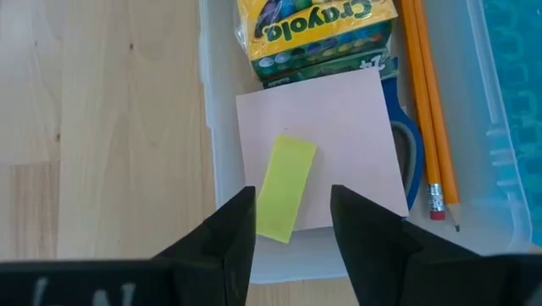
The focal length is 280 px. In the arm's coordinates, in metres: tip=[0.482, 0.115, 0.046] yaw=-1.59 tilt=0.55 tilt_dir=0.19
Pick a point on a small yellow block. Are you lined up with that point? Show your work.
Small yellow block: pixel (287, 188)
Spot straight below the gripper: (296, 201)
Offset right in the image: about -0.005 m
Offset up in the image: about 0.006 m
Image right, in the arm's axes = (cos(yaw), sin(yaw)) = (cos(-1.59), sin(-1.59)) = (-0.019, -1.000)
Image up, in the arm's axes = (-sin(yaw), cos(yaw)) = (1.000, -0.019)
Move = offset right * image right + offset up * image up = -0.005 * (-0.019, -1.000) + 0.006 * (1.000, -0.019) = (0.006, 0.005) m
Goal = tip + move = (0.482, 0.115) + (0.006, 0.005) = (0.488, 0.120) m
Length of the move = sqrt(0.006^2 + 0.005^2) = 0.008 m
Lined up (within 0.02 m)? 0.008 < 0.02, so yes
